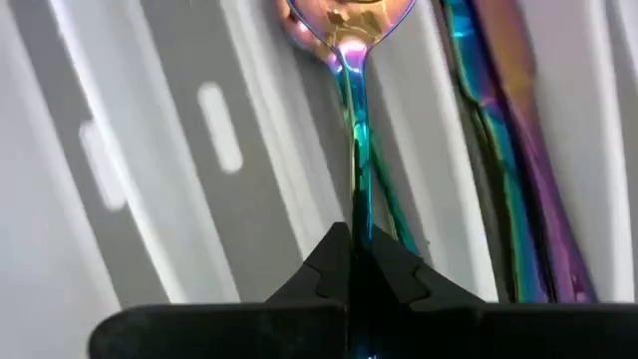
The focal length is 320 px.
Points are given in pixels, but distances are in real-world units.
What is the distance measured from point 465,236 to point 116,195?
0.445 ft

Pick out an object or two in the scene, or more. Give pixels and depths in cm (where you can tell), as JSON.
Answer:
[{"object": "bowl", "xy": [343, 15]}, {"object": "rainbow spoon", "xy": [354, 117]}, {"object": "rainbow knife", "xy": [513, 171], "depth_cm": 13.1}]

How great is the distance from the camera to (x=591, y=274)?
0.136m

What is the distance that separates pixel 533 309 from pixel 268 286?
111 mm

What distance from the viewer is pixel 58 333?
0.123m

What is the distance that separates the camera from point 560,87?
129mm

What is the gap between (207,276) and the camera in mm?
133

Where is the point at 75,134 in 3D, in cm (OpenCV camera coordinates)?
(-9.0, -1.8, 11.7)

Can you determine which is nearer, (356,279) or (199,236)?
(356,279)

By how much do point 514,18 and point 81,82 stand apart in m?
0.165

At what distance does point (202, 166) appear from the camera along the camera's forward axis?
129 millimetres

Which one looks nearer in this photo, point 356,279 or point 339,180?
point 356,279

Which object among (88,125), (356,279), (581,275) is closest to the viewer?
(356,279)

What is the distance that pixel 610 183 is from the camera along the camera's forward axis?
0.132 metres

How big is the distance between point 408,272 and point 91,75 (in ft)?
0.403

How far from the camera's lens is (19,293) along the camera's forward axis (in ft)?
0.384

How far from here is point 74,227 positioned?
125 millimetres

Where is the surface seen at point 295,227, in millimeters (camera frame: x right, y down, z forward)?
(-10, 18, 127)
